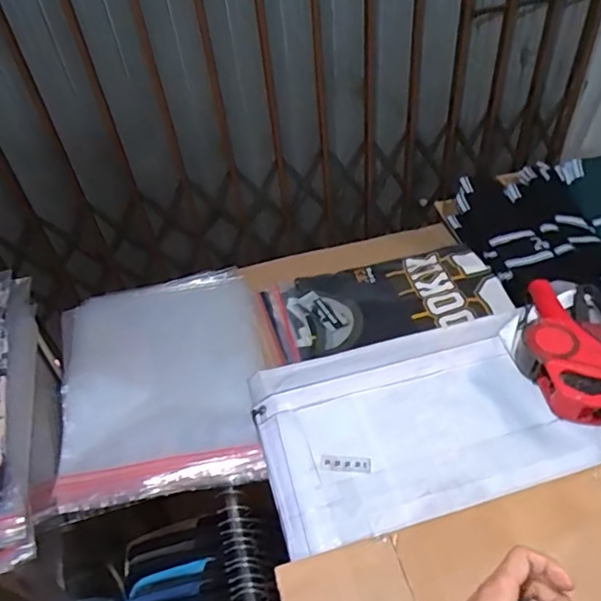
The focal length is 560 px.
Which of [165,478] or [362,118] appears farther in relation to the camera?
[362,118]

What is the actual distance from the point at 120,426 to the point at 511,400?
21.88 inches

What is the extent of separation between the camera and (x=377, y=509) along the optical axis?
0.626 meters

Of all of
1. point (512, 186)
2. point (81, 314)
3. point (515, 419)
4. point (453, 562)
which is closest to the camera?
point (453, 562)

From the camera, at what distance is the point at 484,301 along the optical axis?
0.961m

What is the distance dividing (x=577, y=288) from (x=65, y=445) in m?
0.771

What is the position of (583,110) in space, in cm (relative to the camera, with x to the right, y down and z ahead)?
(93.8, -62.9, 184.2)

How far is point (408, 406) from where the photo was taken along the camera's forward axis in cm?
72.6

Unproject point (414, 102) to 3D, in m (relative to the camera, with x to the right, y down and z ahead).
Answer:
(0.383, -0.669, 1.874)

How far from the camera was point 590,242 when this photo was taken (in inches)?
39.88

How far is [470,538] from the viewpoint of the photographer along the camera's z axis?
1.912 ft

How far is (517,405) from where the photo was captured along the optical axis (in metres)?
0.713

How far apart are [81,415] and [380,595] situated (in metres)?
0.507

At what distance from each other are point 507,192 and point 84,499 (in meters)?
0.947

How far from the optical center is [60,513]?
73.2 cm

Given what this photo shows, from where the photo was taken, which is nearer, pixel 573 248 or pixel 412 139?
pixel 573 248

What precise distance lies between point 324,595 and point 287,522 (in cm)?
8.8

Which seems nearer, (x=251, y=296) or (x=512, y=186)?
(x=251, y=296)

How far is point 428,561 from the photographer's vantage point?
1.874 ft

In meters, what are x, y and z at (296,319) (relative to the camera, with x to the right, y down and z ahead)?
(-0.007, 0.033, 0.968)

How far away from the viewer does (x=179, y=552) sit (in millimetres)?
872

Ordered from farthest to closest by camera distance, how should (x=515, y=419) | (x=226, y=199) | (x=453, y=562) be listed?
(x=226, y=199), (x=515, y=419), (x=453, y=562)

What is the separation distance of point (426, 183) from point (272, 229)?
1.961 ft
